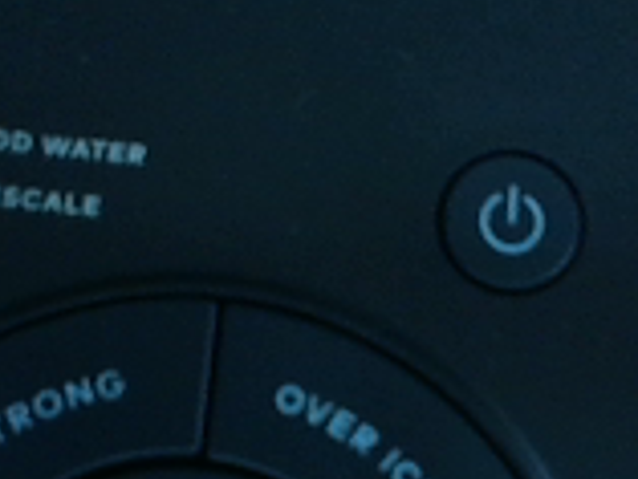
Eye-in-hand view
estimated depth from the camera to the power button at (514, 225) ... 10.5 centimeters
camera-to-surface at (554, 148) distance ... 10.6 centimeters
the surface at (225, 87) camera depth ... 10.7 centimeters
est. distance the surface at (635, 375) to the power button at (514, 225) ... 1.6 centimeters
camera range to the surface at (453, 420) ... 10.1 centimeters
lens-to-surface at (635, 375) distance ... 10.2 centimeters
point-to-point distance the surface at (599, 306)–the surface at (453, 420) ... 1.6 centimeters
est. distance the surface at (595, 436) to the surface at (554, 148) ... 2.5 centimeters
